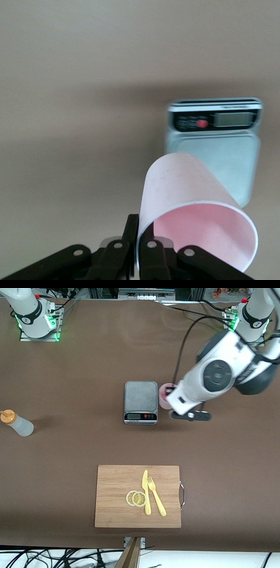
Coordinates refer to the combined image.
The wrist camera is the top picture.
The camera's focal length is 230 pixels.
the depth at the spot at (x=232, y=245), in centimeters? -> 15.1 cm
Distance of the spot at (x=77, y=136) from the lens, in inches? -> 14.1 in
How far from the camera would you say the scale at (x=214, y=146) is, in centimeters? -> 34.2 cm
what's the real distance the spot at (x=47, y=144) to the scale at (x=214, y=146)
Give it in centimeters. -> 25.9 cm
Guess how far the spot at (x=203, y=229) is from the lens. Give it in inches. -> 7.0 in
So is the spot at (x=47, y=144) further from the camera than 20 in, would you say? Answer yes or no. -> No
